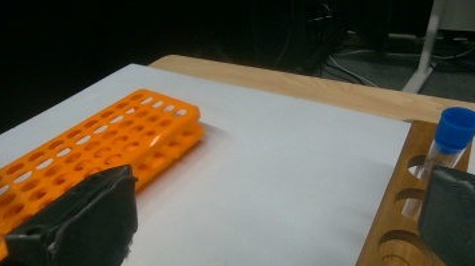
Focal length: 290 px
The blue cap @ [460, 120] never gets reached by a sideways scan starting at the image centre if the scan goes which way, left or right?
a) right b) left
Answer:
b
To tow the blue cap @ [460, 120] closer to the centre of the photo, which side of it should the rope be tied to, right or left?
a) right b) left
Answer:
b
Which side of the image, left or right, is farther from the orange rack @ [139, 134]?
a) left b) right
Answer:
b
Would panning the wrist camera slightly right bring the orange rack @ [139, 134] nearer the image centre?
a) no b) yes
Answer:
a
